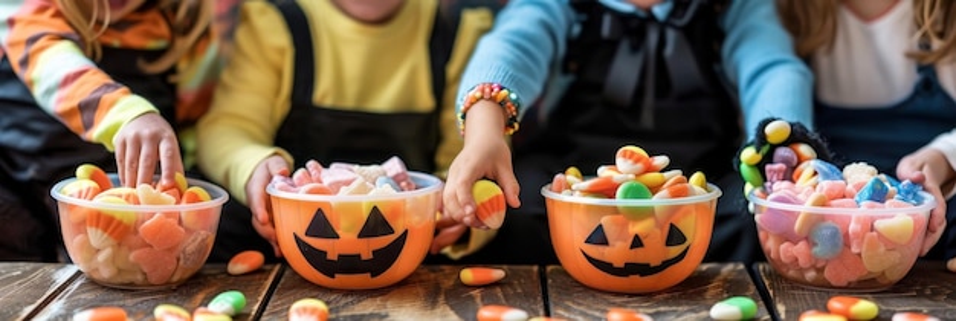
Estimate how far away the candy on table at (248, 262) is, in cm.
126.0
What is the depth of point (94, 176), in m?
1.23
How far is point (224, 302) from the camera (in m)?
1.09
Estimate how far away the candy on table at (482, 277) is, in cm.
121.1
